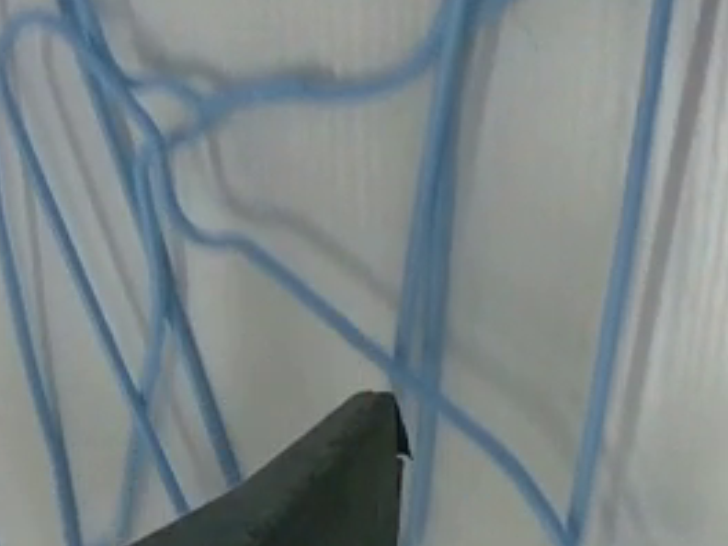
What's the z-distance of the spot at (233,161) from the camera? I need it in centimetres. Maybe 30 centimetres.
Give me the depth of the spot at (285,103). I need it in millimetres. 285 millimetres from the camera.
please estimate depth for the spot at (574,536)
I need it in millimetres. About 268 millimetres from the camera.
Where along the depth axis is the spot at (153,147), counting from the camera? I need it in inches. Maybe 12 inches.
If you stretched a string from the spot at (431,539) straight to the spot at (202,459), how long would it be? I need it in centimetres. Just about 7 centimetres.
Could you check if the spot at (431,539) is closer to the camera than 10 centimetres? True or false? False
